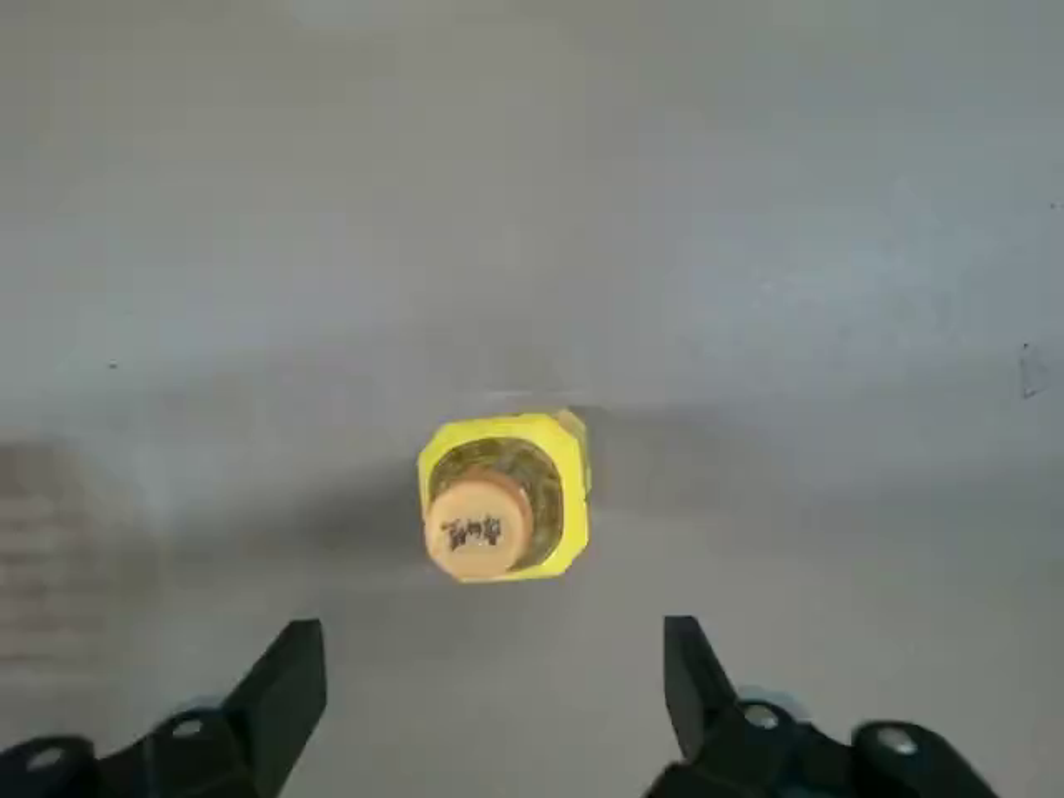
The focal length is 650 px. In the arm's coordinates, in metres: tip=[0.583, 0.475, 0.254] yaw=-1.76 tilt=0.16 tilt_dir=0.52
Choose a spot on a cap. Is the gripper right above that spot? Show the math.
Cap: pixel (479, 526)
Spot straight below the gripper: (523, 575)
Offset right in the image ≈ -0.010 m
Offset up in the image ≈ 0.019 m
Image right, in the arm's axes = (cos(yaw), sin(yaw)) = (cos(-1.76), sin(-1.76)) = (-0.188, -0.982)
Image up, in the arm's axes = (-sin(yaw), cos(yaw)) = (0.982, -0.188)
Move = offset right × image right + offset up × image up = -0.010 × (-0.188, -0.982) + 0.019 × (0.982, -0.188) = (0.021, 0.006) m
Goal = tip + move = (0.583, 0.475) + (0.021, 0.006) = (0.604, 0.481) m
Length of the move = √(0.021² + 0.006²) = 0.022 m
Lined up (within 0.02 m)? 0.022 ≥ 0.02, so no
